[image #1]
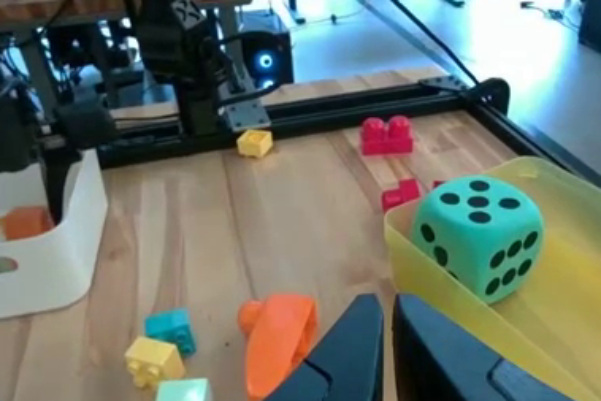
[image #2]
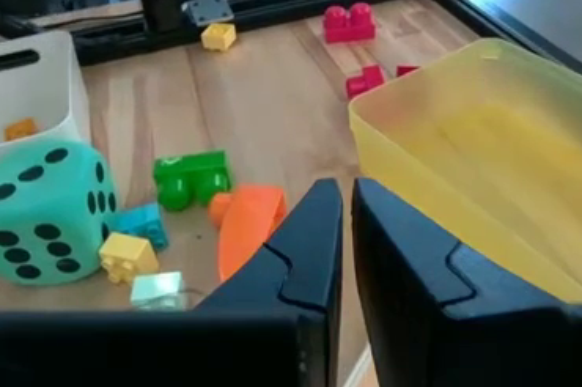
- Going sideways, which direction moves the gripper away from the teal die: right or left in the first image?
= left
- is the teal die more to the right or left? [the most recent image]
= left
